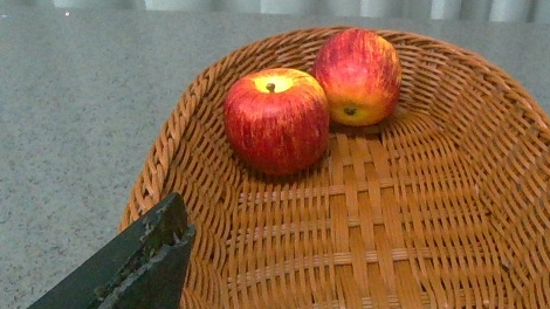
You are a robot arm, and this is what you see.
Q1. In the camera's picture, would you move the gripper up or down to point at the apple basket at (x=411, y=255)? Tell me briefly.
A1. That's a move down.

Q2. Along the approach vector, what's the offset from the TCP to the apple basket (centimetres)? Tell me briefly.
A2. About 10.7 cm.

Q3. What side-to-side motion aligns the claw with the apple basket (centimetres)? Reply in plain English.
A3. 3.6 cm to the right to line up with the apple basket.

